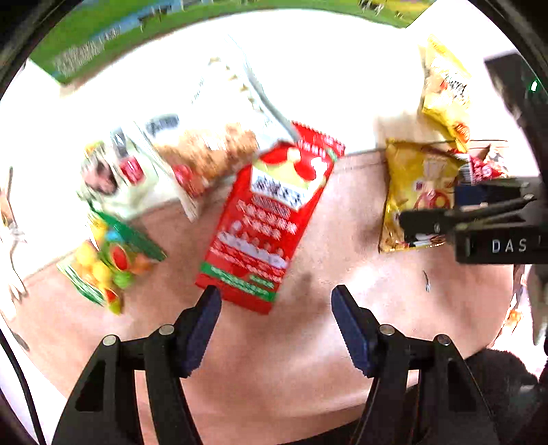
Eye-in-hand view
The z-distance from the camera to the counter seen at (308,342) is 7.3 in.
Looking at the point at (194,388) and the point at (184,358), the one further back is the point at (194,388).
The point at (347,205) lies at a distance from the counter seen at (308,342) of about 5.3 in.
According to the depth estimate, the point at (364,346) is 2.4 in from the camera.
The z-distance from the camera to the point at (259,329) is 7.1 in.
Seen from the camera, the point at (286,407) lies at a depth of 7.7 in.
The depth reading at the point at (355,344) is 2.7 in.
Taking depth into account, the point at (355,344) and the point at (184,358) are 2.5 in apart.
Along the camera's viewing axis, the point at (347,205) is 6.8 in out.
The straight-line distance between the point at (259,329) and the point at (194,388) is 5.0 in.
